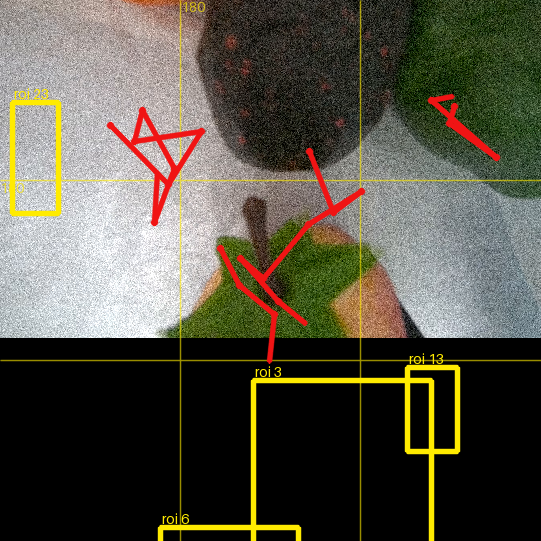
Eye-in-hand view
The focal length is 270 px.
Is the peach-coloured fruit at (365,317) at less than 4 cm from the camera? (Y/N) N
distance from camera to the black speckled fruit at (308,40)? 5.1 cm
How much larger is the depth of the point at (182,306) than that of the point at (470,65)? 6.5 cm
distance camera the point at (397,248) 11.5 cm
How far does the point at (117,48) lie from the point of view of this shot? 10.3 cm
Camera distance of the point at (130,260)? 11.8 cm
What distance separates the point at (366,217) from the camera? 11.3 cm
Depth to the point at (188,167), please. 11.1 cm
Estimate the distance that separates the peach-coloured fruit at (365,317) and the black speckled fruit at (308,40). 5.9 cm
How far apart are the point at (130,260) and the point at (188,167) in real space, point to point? 4.1 cm
